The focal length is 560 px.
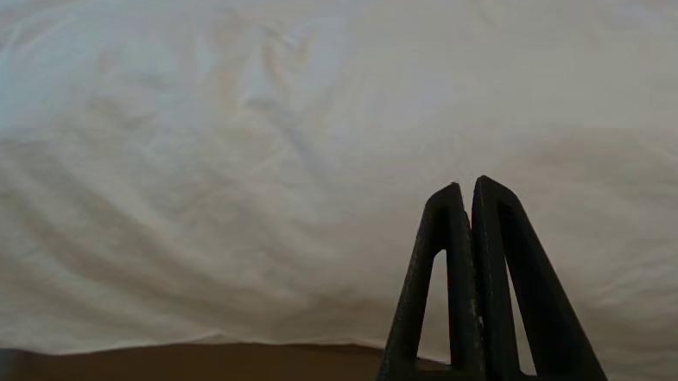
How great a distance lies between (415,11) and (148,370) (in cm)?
66.1

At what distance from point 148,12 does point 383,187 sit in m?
0.302

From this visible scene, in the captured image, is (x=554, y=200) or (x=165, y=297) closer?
(x=554, y=200)

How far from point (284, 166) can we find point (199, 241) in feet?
0.313

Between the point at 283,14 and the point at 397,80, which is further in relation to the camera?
the point at 283,14

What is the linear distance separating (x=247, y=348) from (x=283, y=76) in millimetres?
449

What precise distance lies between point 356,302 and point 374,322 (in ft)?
0.088

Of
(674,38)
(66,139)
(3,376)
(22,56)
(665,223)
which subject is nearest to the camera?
(665,223)

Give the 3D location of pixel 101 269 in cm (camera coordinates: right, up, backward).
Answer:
(-20.1, -6.9, -51.4)

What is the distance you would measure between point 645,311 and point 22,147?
0.510m

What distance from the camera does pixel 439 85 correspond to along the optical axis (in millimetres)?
439

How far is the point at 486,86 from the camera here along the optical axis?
0.426 m

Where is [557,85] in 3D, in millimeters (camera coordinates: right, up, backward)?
(166, 80, -413)

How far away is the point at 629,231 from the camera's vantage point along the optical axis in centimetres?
37.6

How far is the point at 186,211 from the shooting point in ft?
1.547

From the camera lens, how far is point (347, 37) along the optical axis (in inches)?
19.92

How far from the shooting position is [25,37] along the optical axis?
0.556 m

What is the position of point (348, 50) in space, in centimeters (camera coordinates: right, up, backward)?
(1.0, 11.8, -49.0)

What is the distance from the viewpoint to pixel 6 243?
518 millimetres

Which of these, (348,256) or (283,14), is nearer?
(348,256)

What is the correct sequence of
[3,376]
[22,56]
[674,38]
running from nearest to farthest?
1. [674,38]
2. [22,56]
3. [3,376]

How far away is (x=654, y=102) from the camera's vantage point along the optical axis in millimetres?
388

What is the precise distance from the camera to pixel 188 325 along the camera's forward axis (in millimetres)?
539
